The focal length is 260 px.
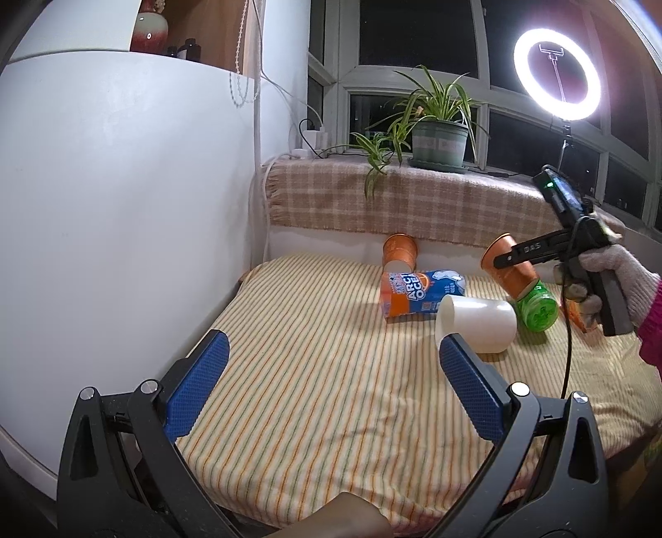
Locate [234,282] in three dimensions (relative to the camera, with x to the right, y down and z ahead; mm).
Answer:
(-193, 41, 481)

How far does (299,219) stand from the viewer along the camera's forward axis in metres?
0.52

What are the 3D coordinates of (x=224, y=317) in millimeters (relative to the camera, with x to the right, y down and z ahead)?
(-164, 83, 356)

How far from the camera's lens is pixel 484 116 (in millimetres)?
887

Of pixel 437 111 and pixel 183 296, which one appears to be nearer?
pixel 183 296

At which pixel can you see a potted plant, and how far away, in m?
(439,139), 0.471 m

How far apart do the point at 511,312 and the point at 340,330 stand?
8.94 inches

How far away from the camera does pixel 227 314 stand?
0.36 m

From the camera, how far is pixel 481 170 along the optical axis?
1001 mm

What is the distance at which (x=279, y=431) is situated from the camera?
7.73 inches

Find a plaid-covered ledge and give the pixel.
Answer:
[414,203]

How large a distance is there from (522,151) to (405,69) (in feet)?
2.29

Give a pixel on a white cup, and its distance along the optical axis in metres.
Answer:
[476, 325], 0.251 metres

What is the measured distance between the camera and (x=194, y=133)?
30.5 cm

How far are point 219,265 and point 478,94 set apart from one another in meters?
1.24

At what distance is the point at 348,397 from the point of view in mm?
236

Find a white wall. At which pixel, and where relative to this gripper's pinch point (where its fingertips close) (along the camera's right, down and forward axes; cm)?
(124,207), offset (-24.0, -9.8, 8.7)

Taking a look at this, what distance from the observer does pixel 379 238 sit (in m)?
0.50

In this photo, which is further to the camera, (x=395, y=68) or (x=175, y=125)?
(x=395, y=68)

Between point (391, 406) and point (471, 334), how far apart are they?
0.397ft

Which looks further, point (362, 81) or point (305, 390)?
point (362, 81)
